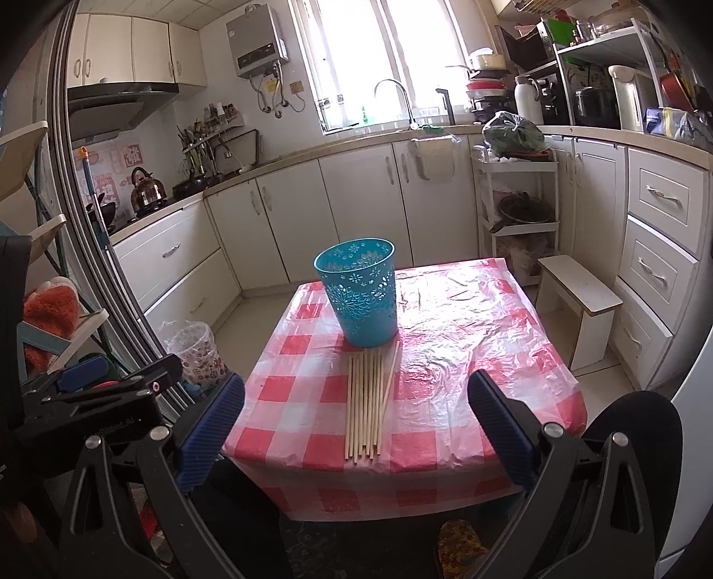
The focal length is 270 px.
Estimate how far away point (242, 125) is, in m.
1.589
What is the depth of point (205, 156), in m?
1.605
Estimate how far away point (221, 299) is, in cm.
153.4
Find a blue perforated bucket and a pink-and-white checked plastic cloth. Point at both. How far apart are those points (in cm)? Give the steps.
Blue perforated bucket: at (370, 308), depth ≈ 42.7 cm
Pink-and-white checked plastic cloth: at (466, 316), depth ≈ 48.4 cm
Gap across the image ≈ 18.6 cm
Depth gap = 48.4 - 42.7 = 5.7 cm
Total distance = √(gap across the image² + depth gap²) = √(18.6² + 5.7²) = 19.5 cm
